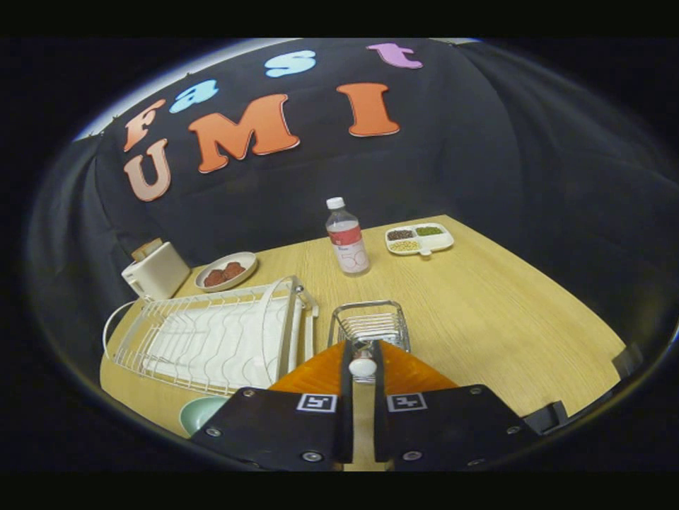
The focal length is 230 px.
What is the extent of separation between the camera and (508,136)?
0.533 m

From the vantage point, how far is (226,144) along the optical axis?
0.566 meters

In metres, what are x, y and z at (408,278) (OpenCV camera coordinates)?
(0.129, 0.049, 0.418)

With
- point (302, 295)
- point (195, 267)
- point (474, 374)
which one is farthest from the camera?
point (195, 267)

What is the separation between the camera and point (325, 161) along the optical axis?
61.6cm

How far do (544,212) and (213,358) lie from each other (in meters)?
1.118

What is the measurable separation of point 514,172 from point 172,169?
1175 mm

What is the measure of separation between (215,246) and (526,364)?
0.862m

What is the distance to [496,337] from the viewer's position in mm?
236

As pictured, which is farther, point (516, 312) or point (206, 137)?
point (206, 137)

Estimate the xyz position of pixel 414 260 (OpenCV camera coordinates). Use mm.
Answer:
(159, 12, 473)

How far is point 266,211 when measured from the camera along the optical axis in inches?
26.58

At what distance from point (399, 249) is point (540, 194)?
0.660m

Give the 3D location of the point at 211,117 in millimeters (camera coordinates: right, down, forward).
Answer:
(-402, -485, 510)

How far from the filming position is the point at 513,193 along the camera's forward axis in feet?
2.084

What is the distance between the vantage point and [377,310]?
0.349m

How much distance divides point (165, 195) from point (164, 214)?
0.080 meters

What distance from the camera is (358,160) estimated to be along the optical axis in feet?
2.027

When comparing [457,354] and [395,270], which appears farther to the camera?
[395,270]

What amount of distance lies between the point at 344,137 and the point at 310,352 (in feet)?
2.014

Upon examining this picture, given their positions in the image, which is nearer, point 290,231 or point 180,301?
point 180,301

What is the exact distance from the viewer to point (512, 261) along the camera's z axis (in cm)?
37.4

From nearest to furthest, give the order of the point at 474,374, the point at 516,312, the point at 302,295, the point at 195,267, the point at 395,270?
the point at 474,374
the point at 516,312
the point at 302,295
the point at 395,270
the point at 195,267
